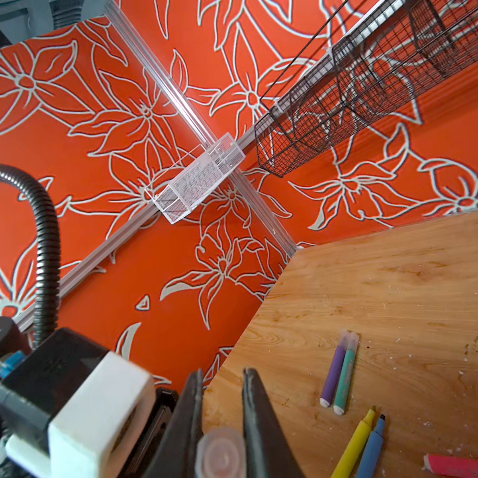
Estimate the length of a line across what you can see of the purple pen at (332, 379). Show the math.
Real span ≈ 13.5 cm
Endpoints: (324, 406), (347, 331)
Span in pixels = √((347 − 324)² + (406 − 331)²) = 78 px
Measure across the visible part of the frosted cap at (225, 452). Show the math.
Real span ≈ 1.1 cm
Endpoints: (196, 452), (245, 452)
Span in pixels = 245 − 196 = 49 px
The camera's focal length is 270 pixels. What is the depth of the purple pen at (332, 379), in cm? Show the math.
Depth = focal length × real span / span in pixels = 270 × 13.5 / 78 = 46.7 cm
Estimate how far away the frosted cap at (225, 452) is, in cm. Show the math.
Depth = focal length × real span / span in pixels = 270 × 1.1 / 49 = 6.1 cm
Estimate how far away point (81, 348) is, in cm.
10.6
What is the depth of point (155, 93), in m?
0.855
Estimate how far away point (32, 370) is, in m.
0.097
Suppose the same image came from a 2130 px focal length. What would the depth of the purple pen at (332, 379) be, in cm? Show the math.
Depth = focal length × real span / span in pixels = 2130 × 13.5 / 78 = 368.7 cm
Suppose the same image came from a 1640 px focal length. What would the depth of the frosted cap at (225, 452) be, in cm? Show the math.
Depth = focal length × real span / span in pixels = 1640 × 1.1 / 49 = 36.8 cm
